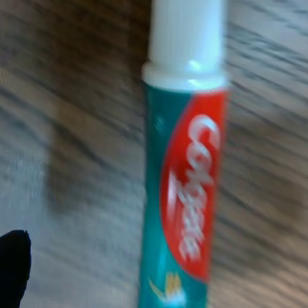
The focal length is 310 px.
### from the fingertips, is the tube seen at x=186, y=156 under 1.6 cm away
no

